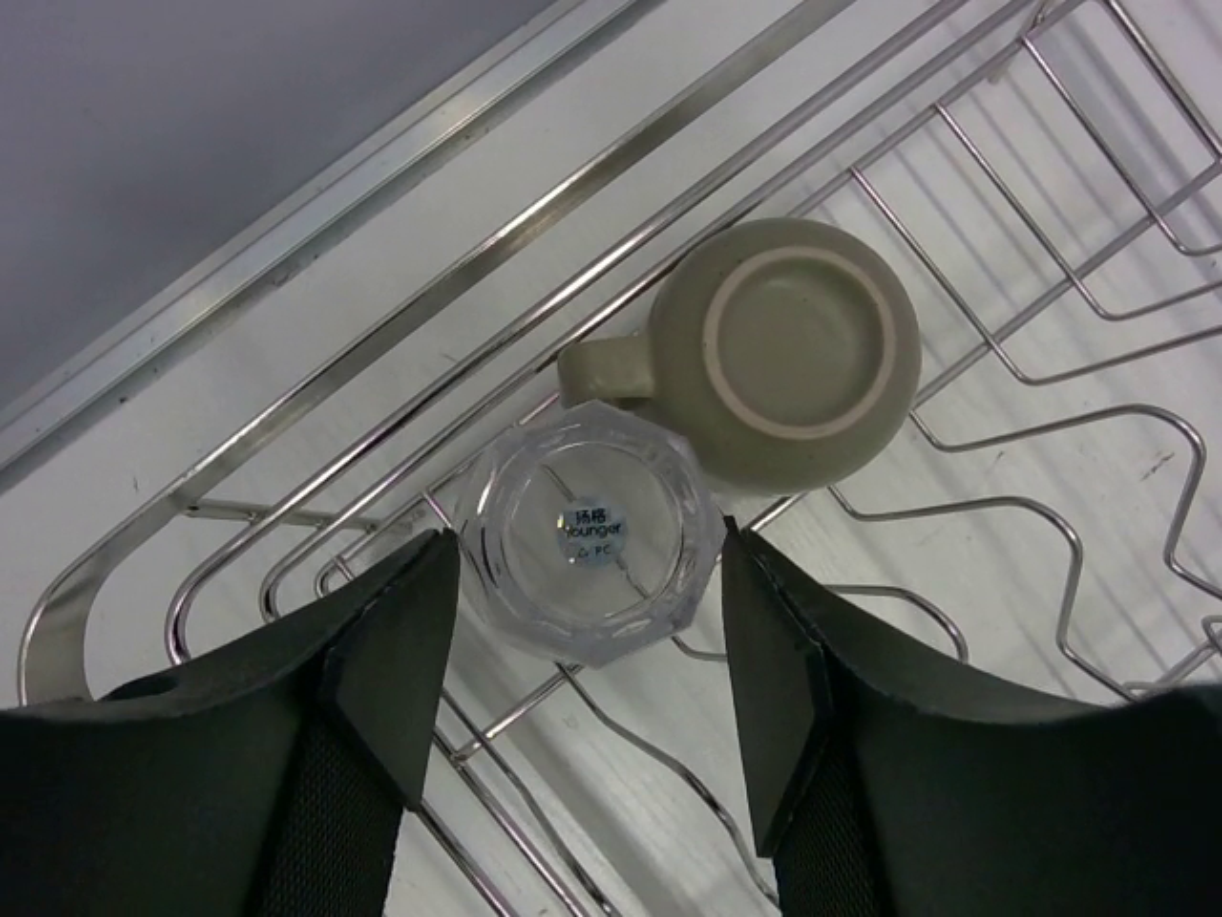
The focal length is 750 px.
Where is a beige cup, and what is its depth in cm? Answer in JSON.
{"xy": [802, 352], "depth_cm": 15.4}
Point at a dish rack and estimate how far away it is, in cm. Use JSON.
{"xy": [1070, 251], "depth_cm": 23.5}
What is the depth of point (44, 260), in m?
0.212
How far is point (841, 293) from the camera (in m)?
0.154
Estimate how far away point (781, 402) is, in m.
0.154
